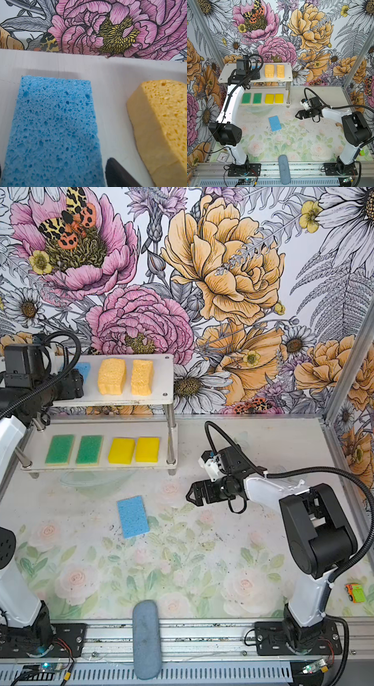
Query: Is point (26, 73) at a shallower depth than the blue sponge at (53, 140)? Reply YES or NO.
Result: NO
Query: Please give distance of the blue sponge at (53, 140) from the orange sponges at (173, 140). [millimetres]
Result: 87
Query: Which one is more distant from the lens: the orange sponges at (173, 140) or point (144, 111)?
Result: point (144, 111)
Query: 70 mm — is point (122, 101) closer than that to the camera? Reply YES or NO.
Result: NO
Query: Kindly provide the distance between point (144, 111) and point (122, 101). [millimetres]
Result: 33
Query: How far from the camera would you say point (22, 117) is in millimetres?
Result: 104
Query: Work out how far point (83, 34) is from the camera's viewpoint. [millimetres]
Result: 318
